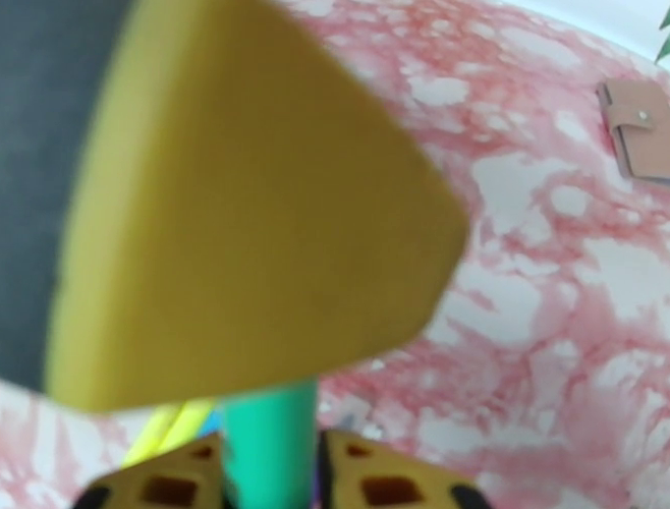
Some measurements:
Tell me the distance from the camera to the point at (308, 6). Report lengths in millimeters. A rough figure will do. 400 mm
What margin of depth does the point at (594, 124) have over the point at (333, 387)? Report lengths in millimeters. A rough figure will do. 53 mm
Looking at this photo, what's the depth of the green pen located at (271, 448)? Report lengths in millimeters. A rough figure will do. 55 mm
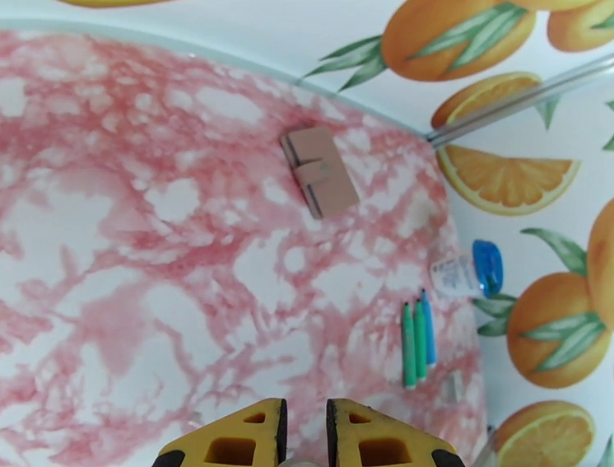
Tell me the distance from the camera to the point at (166, 288). Report lengths in millimeters. A rough figure will do. 253 mm
What margin of depth does the point at (343, 315) have over the point at (32, 271)? Report lengths in millimeters. A rough figure will do. 204 mm
Looking at this photo, what's the depth of the blue-lidded container located at (472, 271)? Report lengths in millimeters. A rough figure will do. 489 mm
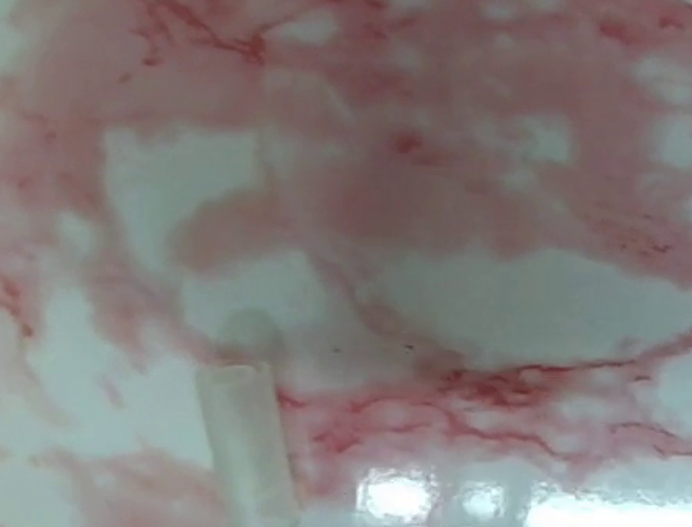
Tell me the distance from the camera to the point at (508, 391). Report lengths in millimeters. A rough figure will do. 116 mm
Looking at this photo, what's the depth of the point at (33, 509)? Report lengths in millimeters. A rough figure will do. 162 mm
